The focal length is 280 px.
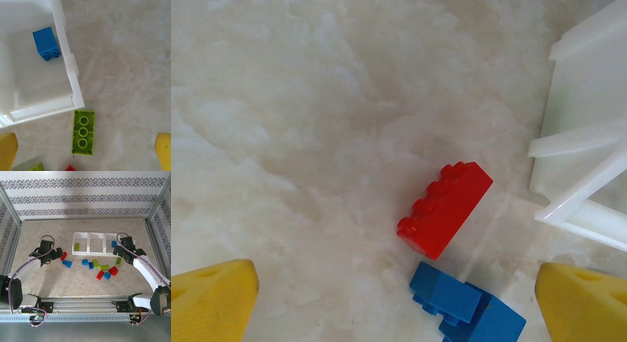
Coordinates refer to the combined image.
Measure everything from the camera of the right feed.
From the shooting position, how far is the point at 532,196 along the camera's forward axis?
0.743ft

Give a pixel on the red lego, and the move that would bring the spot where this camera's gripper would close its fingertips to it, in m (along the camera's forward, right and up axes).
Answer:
[445, 209], offset (0.074, 0.030, 0.013)

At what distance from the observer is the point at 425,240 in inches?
6.40

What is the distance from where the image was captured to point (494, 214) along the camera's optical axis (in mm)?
215

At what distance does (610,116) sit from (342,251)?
0.187 meters

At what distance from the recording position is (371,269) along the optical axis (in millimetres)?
183

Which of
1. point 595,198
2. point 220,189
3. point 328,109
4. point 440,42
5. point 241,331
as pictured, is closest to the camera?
point 241,331

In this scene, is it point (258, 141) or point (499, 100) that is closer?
point (258, 141)

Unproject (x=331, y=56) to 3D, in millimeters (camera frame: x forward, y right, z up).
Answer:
(187, -42, 78)

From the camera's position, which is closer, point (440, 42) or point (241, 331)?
point (241, 331)

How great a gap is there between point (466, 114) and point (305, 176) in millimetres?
127

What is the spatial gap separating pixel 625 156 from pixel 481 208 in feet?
0.303

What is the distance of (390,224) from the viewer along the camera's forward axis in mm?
189

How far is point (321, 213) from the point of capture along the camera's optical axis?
176 mm

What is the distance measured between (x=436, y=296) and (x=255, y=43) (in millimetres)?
189

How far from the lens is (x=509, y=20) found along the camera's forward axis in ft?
0.770

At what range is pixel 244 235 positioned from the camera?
0.162m

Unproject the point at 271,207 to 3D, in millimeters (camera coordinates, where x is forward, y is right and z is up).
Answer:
(168, -74, -21)
